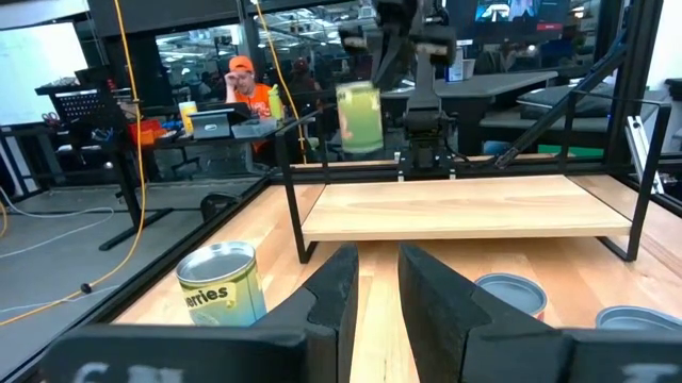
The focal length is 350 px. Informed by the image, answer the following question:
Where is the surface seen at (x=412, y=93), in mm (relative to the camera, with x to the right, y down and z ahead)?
(143, -212, 714)

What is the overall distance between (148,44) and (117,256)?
2280mm

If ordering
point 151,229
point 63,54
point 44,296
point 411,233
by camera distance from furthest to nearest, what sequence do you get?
point 63,54
point 151,229
point 44,296
point 411,233

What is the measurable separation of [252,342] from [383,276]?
1.354ft

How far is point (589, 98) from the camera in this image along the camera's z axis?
85.4 centimetres

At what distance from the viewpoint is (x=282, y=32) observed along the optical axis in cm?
338.2

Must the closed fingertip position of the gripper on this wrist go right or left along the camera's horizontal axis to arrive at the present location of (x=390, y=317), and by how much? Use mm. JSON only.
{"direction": "right", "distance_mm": 39}

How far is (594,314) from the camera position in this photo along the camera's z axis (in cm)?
33.6

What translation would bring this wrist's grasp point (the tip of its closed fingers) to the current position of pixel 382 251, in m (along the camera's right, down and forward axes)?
(0.044, 0.061, 0.382)

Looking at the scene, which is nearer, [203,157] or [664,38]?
[664,38]

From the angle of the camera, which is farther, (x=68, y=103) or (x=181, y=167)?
(x=181, y=167)

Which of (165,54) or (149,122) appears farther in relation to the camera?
(165,54)

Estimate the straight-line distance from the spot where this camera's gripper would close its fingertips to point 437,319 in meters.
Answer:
0.04

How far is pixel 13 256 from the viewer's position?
265.9 cm

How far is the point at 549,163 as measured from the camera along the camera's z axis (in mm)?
731

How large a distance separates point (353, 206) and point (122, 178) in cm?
271.4

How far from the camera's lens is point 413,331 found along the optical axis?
87 mm

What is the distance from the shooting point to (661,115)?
35.1 centimetres

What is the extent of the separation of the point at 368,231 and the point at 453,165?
379mm

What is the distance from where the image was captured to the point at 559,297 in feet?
1.19

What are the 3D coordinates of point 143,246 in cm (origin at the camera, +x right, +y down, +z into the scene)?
(-153.9, 39.2, 262.6)

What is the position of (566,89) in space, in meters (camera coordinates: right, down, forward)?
(0.713, -0.338, 1.095)

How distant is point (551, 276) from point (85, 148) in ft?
9.00

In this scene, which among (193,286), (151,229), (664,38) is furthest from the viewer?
(151,229)

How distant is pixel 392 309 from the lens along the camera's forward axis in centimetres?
37.3

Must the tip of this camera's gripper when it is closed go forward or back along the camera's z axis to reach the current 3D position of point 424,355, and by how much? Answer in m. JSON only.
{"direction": "back", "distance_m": 0.030}

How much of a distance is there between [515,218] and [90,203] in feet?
14.45
